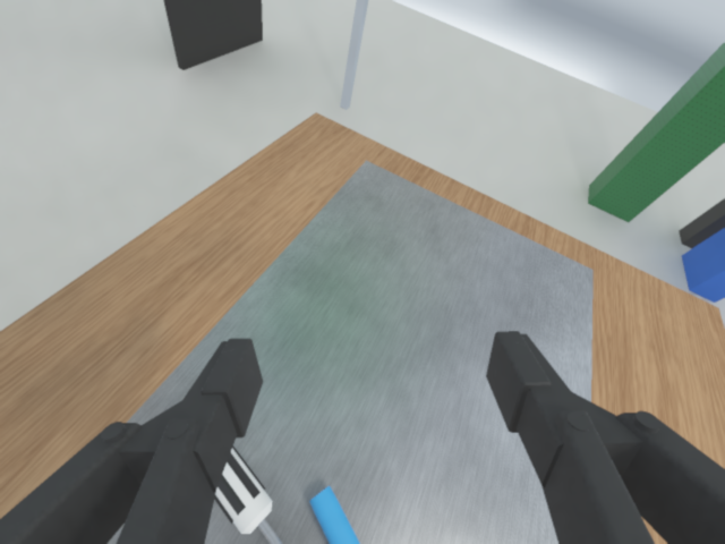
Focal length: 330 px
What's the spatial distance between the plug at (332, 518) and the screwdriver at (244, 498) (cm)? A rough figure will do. Estimated: 5cm.
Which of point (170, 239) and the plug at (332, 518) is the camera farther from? Looks like point (170, 239).
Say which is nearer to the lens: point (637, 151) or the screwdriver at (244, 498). Pretty sure it's the screwdriver at (244, 498).
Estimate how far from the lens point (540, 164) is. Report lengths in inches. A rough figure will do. 89in, roughly.
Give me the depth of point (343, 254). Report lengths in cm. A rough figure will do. 30cm, roughly.
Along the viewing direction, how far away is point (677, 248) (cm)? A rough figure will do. Around 199cm.
